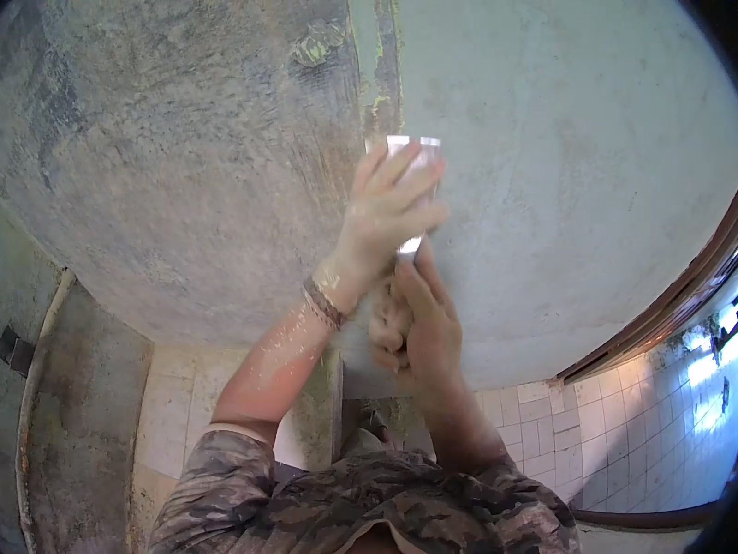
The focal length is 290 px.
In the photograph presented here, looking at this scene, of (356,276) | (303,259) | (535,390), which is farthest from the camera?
(535,390)

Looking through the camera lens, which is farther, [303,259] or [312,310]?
[303,259]

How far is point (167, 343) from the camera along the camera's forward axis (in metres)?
0.701

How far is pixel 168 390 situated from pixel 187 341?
166 mm

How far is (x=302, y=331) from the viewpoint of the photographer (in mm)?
276

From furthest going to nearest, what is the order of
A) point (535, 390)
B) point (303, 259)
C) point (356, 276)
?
point (535, 390) > point (303, 259) > point (356, 276)

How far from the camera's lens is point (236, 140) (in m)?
0.233

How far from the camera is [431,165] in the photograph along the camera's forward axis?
240 mm

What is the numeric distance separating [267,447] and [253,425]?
0.034m

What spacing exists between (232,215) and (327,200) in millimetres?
121

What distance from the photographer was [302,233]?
34.7 centimetres

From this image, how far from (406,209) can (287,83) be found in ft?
0.497

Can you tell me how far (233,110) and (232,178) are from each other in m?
0.082

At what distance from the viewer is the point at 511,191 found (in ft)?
0.974

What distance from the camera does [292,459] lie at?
0.538 metres

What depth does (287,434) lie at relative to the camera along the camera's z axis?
57.5cm

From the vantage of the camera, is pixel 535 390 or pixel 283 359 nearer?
pixel 283 359

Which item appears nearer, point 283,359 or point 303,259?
point 283,359

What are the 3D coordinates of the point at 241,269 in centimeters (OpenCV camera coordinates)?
(-19.5, -1.2, 40.4)

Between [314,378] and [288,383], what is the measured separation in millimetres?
420

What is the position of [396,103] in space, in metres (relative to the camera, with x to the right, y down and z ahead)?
(0.027, -0.152, 0.216)

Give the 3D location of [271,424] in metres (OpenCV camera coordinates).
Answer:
(-0.110, 0.173, 0.285)

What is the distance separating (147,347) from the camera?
25.55 inches
